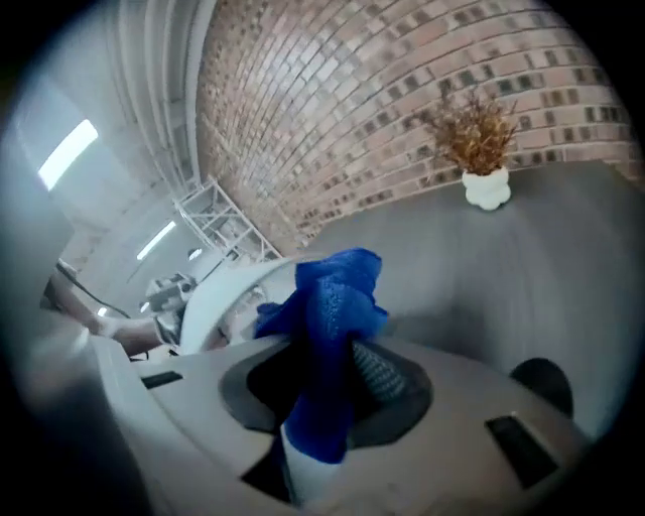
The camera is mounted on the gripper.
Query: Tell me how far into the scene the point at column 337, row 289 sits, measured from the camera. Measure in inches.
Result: Roughly 4.2 inches.
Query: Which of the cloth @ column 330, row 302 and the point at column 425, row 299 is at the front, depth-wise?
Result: The cloth @ column 330, row 302.
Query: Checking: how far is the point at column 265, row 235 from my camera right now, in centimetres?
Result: Roughly 219.8 centimetres.
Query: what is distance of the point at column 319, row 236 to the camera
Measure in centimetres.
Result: Roughly 76.5 centimetres.
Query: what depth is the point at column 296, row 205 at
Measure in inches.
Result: Roughly 46.9 inches.
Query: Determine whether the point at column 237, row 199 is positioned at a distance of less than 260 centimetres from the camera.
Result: Yes.
